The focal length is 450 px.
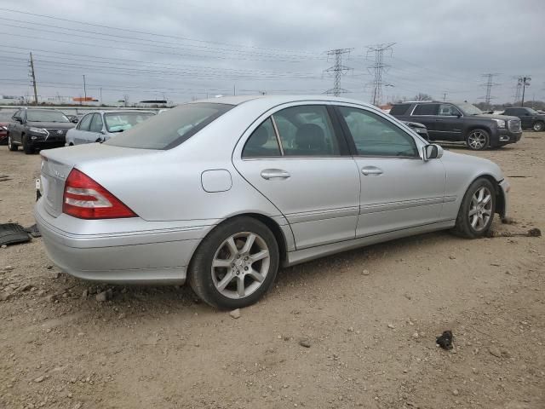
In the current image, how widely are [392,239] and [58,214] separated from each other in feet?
9.73

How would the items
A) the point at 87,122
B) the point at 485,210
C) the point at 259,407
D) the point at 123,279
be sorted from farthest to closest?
the point at 87,122, the point at 485,210, the point at 123,279, the point at 259,407

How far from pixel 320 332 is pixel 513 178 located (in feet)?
25.9

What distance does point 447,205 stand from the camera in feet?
14.7

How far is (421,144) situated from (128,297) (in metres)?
2.93

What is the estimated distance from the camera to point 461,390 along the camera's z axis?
2365 mm

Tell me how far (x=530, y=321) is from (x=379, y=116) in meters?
2.06

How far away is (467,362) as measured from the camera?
8.55 ft

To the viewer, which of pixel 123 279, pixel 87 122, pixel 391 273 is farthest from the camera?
pixel 87 122

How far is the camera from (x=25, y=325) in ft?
9.68

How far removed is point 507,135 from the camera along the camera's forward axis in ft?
50.9

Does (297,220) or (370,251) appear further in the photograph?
(370,251)

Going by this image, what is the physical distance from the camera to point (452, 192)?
448 centimetres

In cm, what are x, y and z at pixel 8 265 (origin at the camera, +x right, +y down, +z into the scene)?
(-231, 53, 393)

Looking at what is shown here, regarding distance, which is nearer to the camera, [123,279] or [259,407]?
[259,407]

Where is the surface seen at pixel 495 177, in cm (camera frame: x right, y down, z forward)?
(244, -29, 491)

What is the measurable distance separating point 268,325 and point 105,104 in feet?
160

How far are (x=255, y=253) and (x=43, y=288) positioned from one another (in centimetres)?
170

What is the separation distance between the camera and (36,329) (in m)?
2.90

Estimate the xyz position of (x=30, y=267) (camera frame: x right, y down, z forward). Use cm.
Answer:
(-211, 54, 390)

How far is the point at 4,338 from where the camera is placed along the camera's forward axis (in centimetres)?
279

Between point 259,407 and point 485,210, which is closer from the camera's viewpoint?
point 259,407

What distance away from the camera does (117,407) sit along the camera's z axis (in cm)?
222
